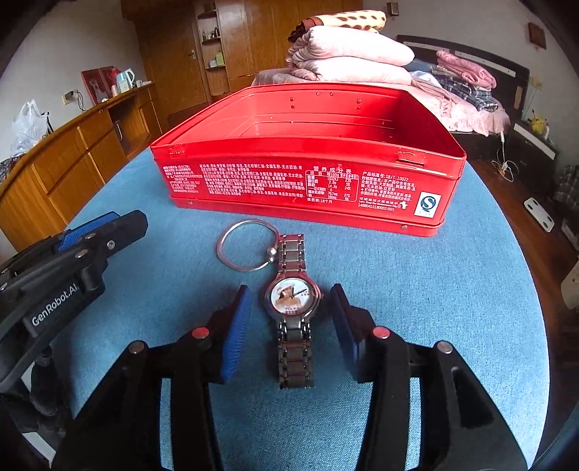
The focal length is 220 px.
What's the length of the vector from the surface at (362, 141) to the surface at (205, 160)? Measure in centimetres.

About 11.1 cm, straight-line.

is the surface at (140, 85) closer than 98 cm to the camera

No

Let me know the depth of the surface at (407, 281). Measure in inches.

Estimated at 5.0 in.

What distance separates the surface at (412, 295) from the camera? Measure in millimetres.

Depth: 119 mm.

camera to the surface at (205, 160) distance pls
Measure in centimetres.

The camera is 15.1 cm from the surface at (205, 160).

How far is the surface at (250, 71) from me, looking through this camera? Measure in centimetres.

The surface at (250, 71) sits about 257.0 cm away.

